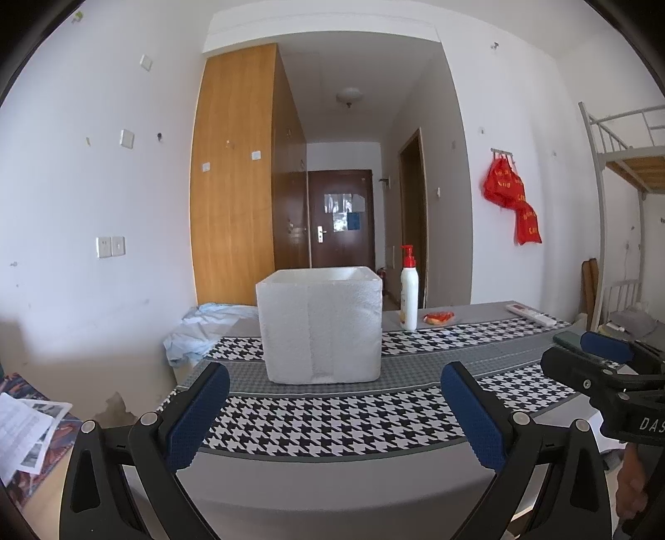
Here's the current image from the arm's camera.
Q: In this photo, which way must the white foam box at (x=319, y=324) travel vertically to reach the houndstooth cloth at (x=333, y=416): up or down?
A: down
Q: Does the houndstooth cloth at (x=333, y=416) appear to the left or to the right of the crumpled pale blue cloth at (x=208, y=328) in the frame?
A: right
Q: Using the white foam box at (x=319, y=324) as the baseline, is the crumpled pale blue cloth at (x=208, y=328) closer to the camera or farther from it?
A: farther
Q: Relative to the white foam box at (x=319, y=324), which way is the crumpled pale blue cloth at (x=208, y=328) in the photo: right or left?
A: left
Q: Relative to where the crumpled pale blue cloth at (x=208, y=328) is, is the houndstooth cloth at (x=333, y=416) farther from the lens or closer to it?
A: closer
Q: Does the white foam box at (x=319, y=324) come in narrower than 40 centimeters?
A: Yes.
